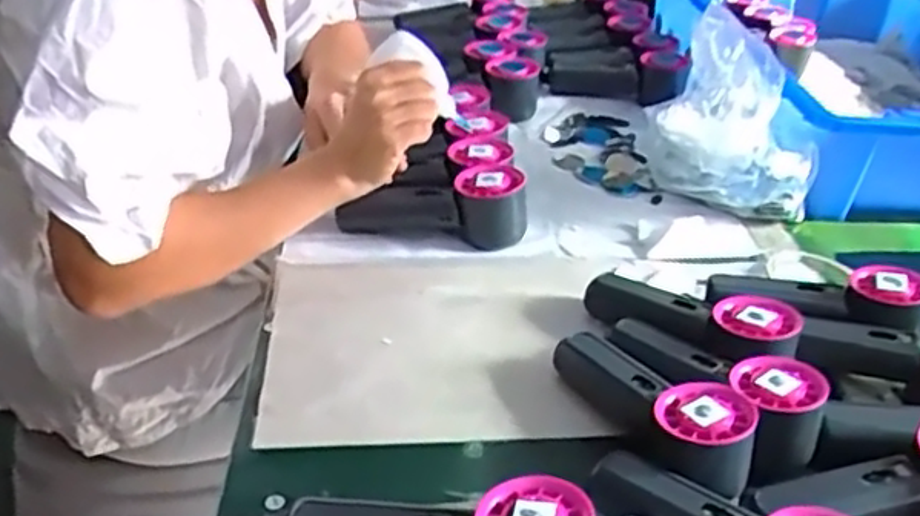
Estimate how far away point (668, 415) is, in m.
0.53
